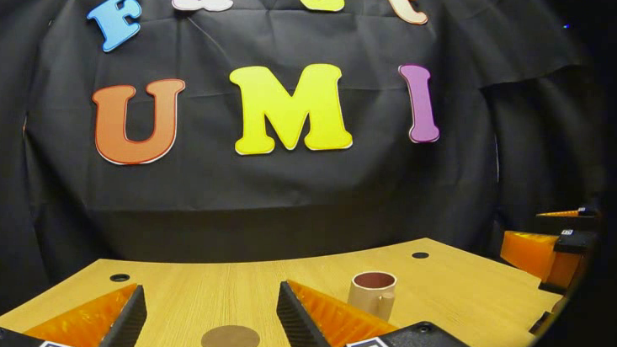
Has the spot at <193, 328> got more than 20 cm of space between it and the camera? Write 1 for yes and 0 for no.
1
Has the spot at <88, 218> got more than 100 cm of space between it and the camera? Write 1 for yes and 0 for no.
0
Has the spot at <184, 319> got more than 50 cm of space between it and the camera? Write 1 for yes and 0 for no.
0
Has the spot at <314, 224> got more than 170 cm of space between it and the camera? Write 1 for yes and 0 for no.
0
Has the spot at <328, 325> got more than 4 cm of space between it and the camera? Write 1 for yes and 0 for no.
1
